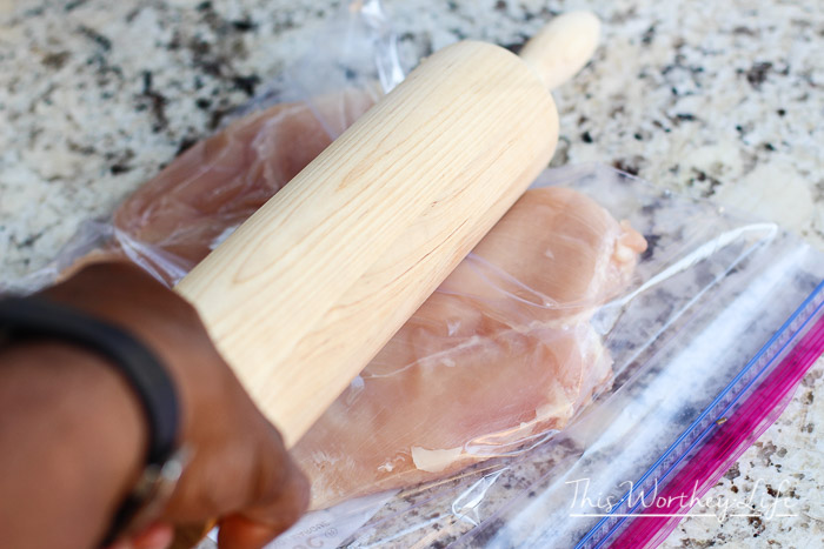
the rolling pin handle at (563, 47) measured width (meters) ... 0.031
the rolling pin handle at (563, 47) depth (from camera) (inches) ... 20.2
